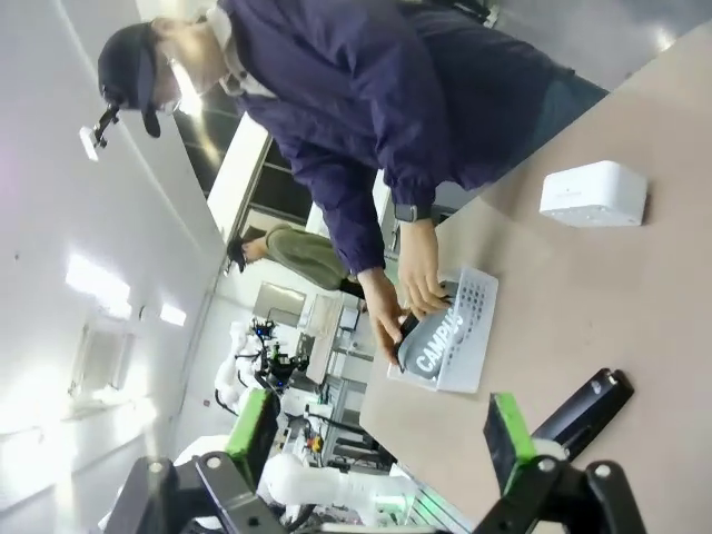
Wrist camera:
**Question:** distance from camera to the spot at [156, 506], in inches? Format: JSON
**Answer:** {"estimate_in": 3.3}

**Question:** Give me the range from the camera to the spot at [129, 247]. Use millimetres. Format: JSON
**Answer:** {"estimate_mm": 2943}

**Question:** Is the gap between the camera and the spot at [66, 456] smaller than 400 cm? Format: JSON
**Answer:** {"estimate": true}

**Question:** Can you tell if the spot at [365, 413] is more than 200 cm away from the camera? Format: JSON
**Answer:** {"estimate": false}

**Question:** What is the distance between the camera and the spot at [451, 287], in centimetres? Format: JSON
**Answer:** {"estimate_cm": 65.8}

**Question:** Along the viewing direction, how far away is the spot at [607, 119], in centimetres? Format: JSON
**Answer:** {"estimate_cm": 43.4}

